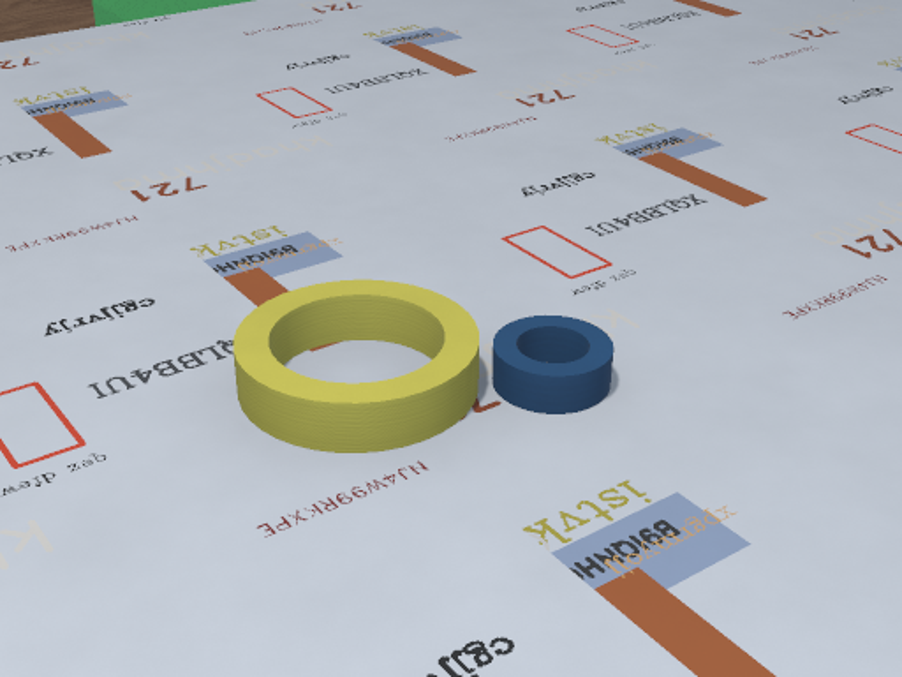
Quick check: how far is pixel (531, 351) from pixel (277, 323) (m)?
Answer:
0.114
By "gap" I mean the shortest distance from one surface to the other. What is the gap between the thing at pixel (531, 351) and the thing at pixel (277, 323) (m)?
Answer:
0.006
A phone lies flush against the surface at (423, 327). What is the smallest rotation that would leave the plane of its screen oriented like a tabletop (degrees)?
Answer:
90
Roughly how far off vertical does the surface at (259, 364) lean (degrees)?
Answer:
90
